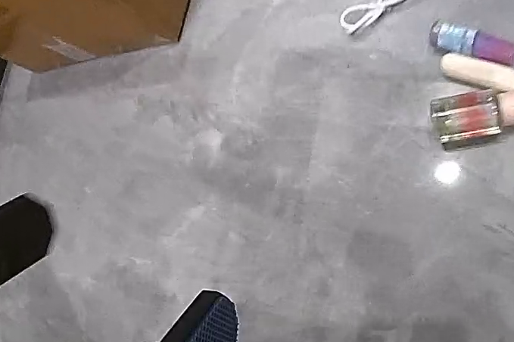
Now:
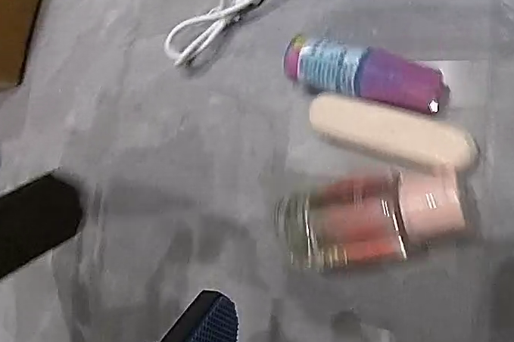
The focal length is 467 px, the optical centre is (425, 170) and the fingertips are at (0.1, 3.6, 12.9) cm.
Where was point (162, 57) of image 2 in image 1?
[333, 28]
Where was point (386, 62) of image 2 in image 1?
[489, 37]
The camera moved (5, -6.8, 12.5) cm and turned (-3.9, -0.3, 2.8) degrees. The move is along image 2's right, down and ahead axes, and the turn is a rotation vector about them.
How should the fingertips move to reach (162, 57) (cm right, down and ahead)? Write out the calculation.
Match in image 1: (333, 28)
Lens distortion: too large to triangulate
Depth ≈ 16.6 cm
Right of the camera ≈ -10.8 cm
Down from the camera ≈ -4.7 cm
From the fingertips = (right, down, depth) - fingertips = (-10.8, -4.7, 16.6) - (0.1, 3.6, 12.9) = (-10.9, -8.3, 3.7) cm
Would closing now pinch that exact spot? no
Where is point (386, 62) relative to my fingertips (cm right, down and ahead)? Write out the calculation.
Match in image 1: (489, 37)
Lens distortion: small
Without the rotation = (489, 37) rotated by (3.9, 0.3, -2.8) degrees = (485, -1)
Parallax in x = 485 - 386 = 99 px
Pixels from centre = 485 - 425 = 60 px
Depth = (focal length × move right - pixels from centre × move ahead) / parallax = (467 × 5 - 60 × 12.5) / 99 = (2335 - 750) / 99 = 1585 / 99 = 16.0 cm
Right of the camera = (x - centre x) × depth / focal length = (386 - 425) × 16.0 / 467 = -1.3 cm
Down from the camera = (y - centre y) × depth / focal length = (62 - 170) × 16.0 / 467 = -3.7 cm
From the fingertips = (right, down, depth) - fingertips = (-1.3, -3.7, 16.0) - (0.1, 3.6, 12.9) = (-1.4, -7.3, 3.1) cm
Would closing now pinch that exact spot? no
